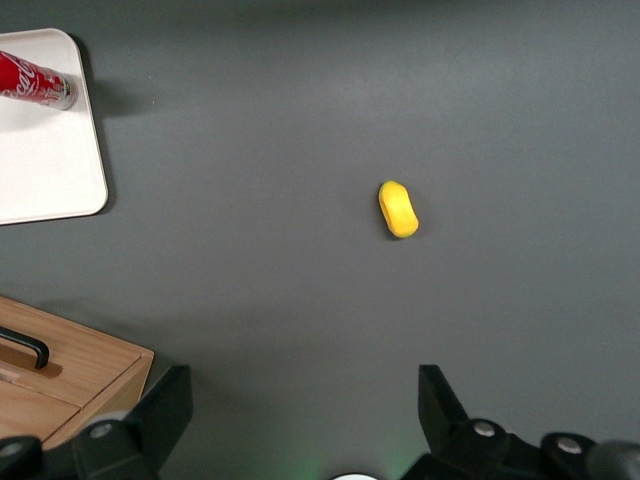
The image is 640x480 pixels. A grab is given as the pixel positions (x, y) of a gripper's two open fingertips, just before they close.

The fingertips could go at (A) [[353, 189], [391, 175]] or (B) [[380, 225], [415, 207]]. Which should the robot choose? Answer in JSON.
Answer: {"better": "B", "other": "slips"}

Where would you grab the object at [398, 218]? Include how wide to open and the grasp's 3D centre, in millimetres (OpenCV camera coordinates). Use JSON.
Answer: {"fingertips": [[376, 216], [414, 201]], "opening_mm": 60, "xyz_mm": [105, -47, 575]}

